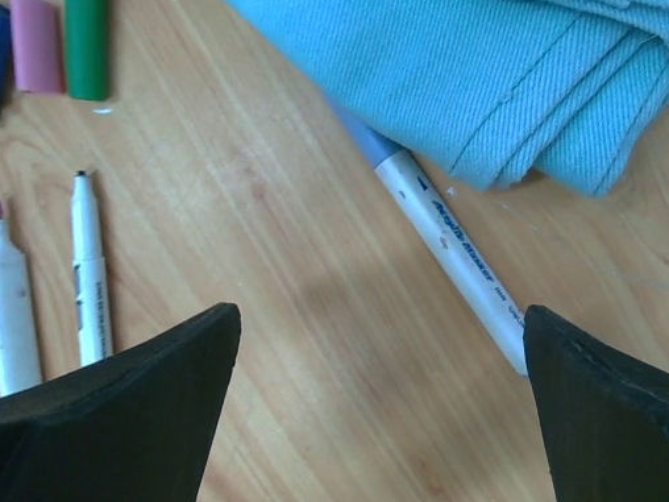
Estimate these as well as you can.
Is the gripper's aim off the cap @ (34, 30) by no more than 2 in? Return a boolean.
false
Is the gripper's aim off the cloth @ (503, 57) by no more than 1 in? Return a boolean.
false
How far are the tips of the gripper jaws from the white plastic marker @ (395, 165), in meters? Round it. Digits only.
0.05
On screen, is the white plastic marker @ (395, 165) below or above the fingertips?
above
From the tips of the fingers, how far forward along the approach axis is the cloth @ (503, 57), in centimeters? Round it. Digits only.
5
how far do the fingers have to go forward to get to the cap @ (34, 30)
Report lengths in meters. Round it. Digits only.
0.08
